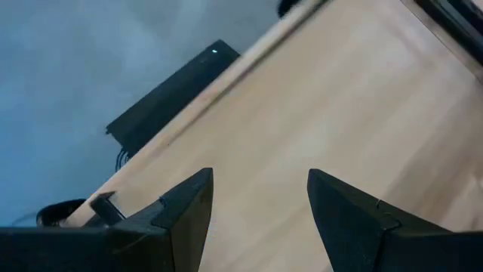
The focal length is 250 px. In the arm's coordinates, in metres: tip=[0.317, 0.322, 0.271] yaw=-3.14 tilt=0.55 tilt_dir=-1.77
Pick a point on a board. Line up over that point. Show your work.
Board: at (324, 113)
Where the gripper would land: (237, 183)
Gap right in the picture ~ 0.094 m
Gap up in the picture ~ 0.074 m
Picture right, in the arm's axes = (cos(yaw), sin(yaw)) = (cos(-3.14), sin(-3.14)) = (-1.000, -0.002)
Picture up, in the arm's axes = (-sin(yaw), cos(yaw)) = (0.002, -1.000)
Move = gap right * picture right + gap up * picture up = 0.094 * (-1.000, -0.002) + 0.074 * (0.002, -1.000) = (-0.094, -0.074) m
New position = tip + move = (0.317, 0.322) + (-0.094, -0.074) = (0.223, 0.248) m
Length of the move = sqrt((-0.094)**2 + (-0.074)**2) = 0.120 m
Lined up to begin with (within 0.02 m)? 0.120 >= 0.02, so no
